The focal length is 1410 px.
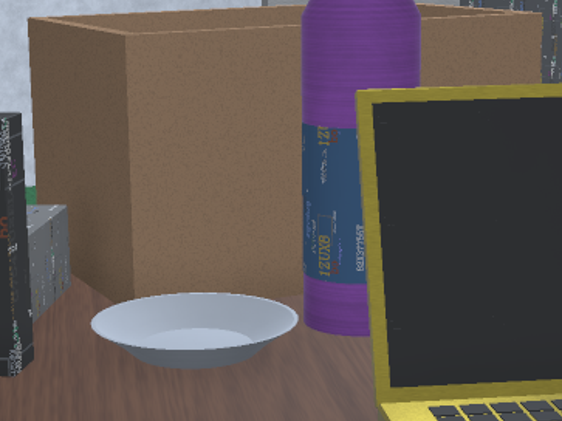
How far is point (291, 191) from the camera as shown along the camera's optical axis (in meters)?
1.14

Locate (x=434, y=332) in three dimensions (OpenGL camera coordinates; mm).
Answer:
(94, -75, -869)

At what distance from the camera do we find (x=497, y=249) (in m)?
0.88

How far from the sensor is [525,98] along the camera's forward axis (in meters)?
0.90

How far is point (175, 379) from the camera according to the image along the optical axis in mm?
945

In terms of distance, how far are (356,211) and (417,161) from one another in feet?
0.48

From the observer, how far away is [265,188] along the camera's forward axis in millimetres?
1128

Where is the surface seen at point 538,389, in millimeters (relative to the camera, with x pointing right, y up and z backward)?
(159, -111, -873)

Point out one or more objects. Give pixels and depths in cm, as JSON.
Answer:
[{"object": "bottle", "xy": [338, 61], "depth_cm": 100.4}]

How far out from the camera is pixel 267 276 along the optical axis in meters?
1.14

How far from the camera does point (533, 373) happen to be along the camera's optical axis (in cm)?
87.3

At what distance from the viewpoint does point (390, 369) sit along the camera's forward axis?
2.830 ft
